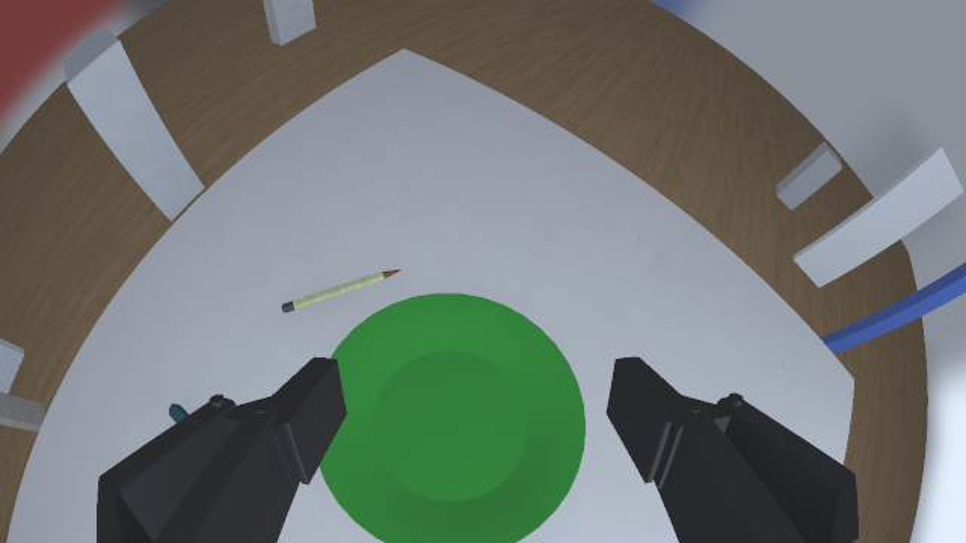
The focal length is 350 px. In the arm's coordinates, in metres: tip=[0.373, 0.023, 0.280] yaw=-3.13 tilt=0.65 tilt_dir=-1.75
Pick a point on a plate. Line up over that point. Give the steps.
Plate: pixel (453, 423)
Spot straight below the gripper: (441, 413)
Offset right in the picture ≈ 0.012 m
Offset up in the picture ≈ -0.009 m
Picture right, in the arm's axes = (cos(yaw), sin(yaw)) = (cos(-3.13), sin(-3.13)) = (-1.000, -0.012)
Picture up, in the arm's axes = (-sin(yaw), cos(yaw)) = (0.012, -1.000)
Move = offset right × picture right + offset up × picture up = 0.012 × (-1.000, -0.012) + (-0.009) × (0.012, -1.000) = (-0.012, 0.009) m
Target = tip + move = (0.373, 0.023) + (-0.012, 0.009) = (0.361, 0.032) m
Distance to move = √((-0.012)² + 0.009²) = 0.015 m
Already lined up (within 0.02 m)? 0.015 < 0.02, so yes
